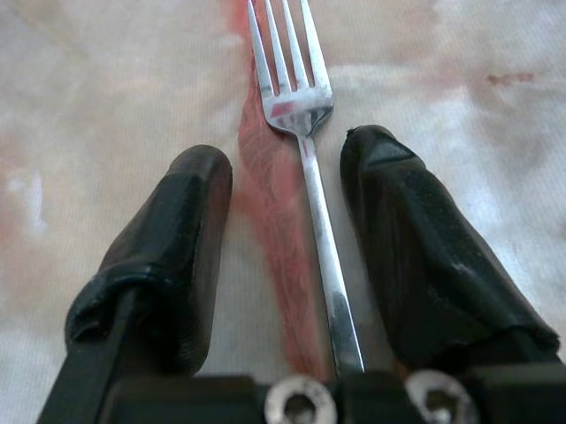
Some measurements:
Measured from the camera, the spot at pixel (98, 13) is 7in away.
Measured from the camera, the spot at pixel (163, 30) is 6in away.
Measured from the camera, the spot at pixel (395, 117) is 4in away.
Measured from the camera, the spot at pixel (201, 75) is 5in away.
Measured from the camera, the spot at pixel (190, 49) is 6in away.
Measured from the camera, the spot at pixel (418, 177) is 3in away.
